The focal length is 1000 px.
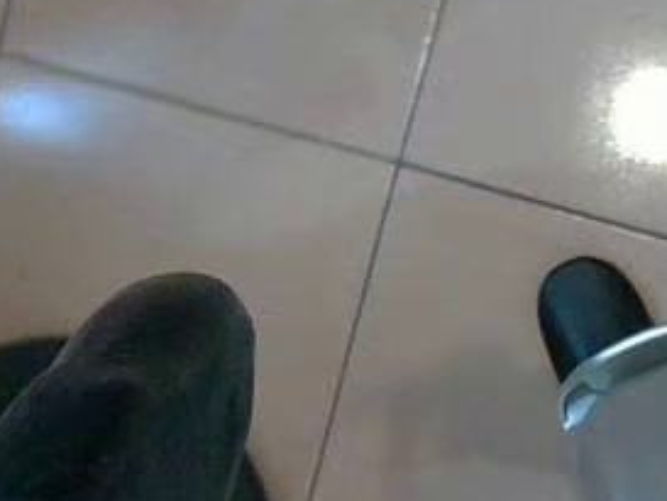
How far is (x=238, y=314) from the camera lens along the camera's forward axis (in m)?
0.100

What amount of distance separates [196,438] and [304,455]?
64.6 cm

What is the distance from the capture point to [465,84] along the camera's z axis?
2.178 ft

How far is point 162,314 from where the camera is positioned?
0.091 metres

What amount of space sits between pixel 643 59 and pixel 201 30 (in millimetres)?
297

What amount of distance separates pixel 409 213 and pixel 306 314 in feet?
0.331

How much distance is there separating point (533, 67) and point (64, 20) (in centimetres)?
32.1

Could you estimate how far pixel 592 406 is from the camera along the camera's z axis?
1.165ft

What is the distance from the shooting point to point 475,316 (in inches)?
26.66

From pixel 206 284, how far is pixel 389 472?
62.3 cm

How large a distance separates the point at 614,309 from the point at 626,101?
0.451ft

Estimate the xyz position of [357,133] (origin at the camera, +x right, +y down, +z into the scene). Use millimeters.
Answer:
(19, -79, 685)

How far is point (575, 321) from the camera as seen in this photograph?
2.079 ft

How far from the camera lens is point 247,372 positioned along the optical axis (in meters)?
0.105

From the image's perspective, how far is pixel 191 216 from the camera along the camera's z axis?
71.8 cm

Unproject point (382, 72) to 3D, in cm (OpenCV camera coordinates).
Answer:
(3.4, -11.9, 67.7)

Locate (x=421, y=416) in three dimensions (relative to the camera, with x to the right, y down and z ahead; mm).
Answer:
(62, 116, 692)

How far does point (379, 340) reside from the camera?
69.5 cm
